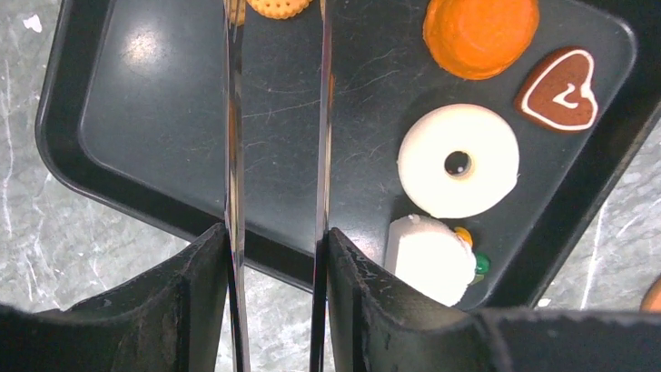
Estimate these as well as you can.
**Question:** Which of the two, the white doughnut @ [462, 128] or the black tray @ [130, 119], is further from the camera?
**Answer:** That's the black tray.

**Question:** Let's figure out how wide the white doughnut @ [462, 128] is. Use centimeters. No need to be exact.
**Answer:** My estimate is 7 cm.

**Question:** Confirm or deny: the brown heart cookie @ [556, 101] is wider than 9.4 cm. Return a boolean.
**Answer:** false

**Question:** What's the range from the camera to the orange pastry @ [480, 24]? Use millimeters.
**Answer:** Looks like 211 mm.

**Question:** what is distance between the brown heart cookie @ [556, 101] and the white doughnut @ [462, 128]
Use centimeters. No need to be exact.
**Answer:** Close to 6 cm.

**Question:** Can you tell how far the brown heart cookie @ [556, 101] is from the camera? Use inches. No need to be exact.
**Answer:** I'd say 9 in.

